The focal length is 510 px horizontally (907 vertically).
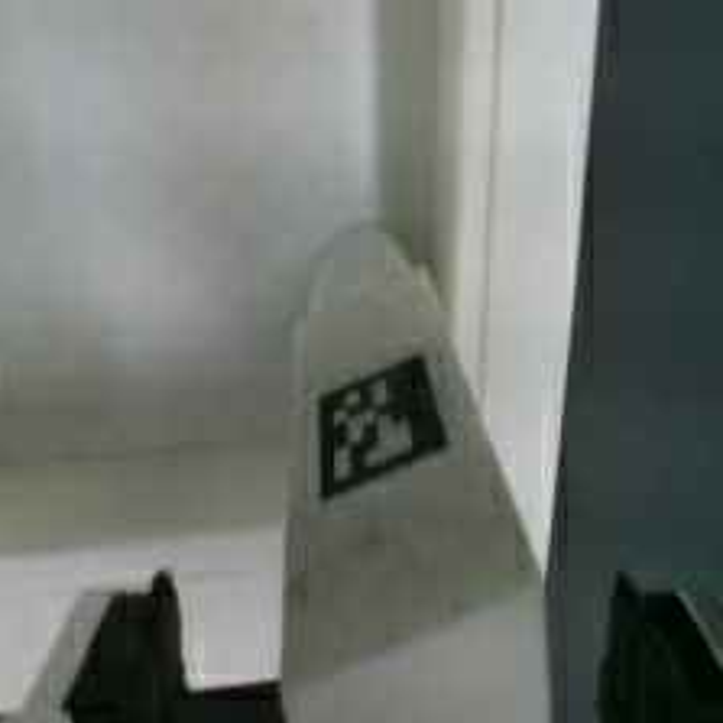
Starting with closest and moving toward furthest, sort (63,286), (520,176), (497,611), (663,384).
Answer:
(497,611) < (520,176) < (63,286) < (663,384)

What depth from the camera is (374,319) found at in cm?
10.9

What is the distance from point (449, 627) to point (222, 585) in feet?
0.286

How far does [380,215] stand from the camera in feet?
0.463

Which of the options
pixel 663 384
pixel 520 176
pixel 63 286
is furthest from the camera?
pixel 663 384

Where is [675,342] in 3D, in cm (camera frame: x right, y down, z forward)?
(9.9, -0.3, 16.2)

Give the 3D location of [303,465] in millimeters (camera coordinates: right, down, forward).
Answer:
(-10, 10, 86)

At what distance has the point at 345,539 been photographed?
2.86 inches

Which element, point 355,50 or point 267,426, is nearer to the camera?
point 355,50

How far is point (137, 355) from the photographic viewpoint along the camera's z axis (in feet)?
0.469

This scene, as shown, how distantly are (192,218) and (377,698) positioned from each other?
0.099 m

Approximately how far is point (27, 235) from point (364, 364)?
0.312 feet

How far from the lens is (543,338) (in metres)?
0.125

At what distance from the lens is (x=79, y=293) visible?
138 millimetres

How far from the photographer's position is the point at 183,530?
13.1 centimetres

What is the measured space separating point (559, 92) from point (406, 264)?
4.3cm

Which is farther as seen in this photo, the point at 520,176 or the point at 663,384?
the point at 663,384

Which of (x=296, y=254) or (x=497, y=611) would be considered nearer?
(x=497, y=611)

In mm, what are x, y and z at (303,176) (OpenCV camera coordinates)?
(-16, -28, 137)

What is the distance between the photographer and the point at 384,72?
0.133 meters

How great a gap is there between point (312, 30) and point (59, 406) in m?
0.091

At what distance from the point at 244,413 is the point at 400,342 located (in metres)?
0.065

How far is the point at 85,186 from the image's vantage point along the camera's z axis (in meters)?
0.132
